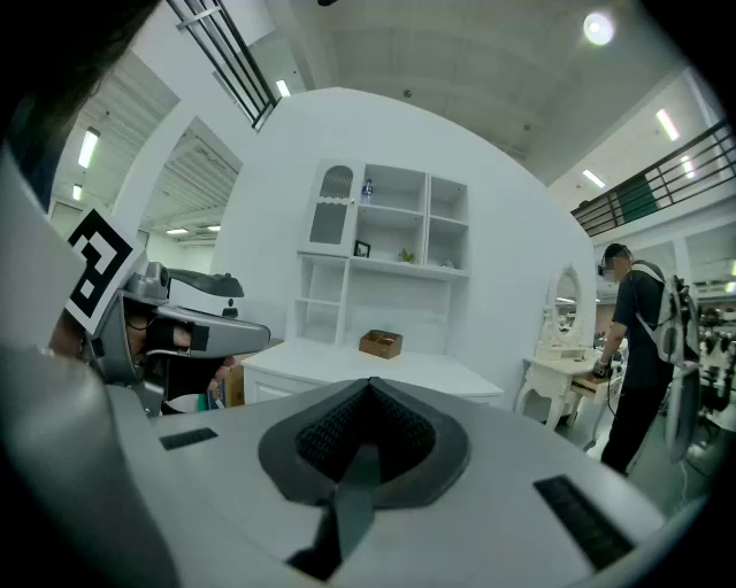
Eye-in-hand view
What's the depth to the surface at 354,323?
Approx. 117.3 centimeters
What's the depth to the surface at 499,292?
Approx. 111.1 centimeters
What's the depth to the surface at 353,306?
Approx. 117.9 centimeters
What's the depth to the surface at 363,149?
Approx. 124.7 centimeters
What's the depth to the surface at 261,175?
Approx. 132.9 centimeters
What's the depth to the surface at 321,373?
Approx. 58.0 centimeters
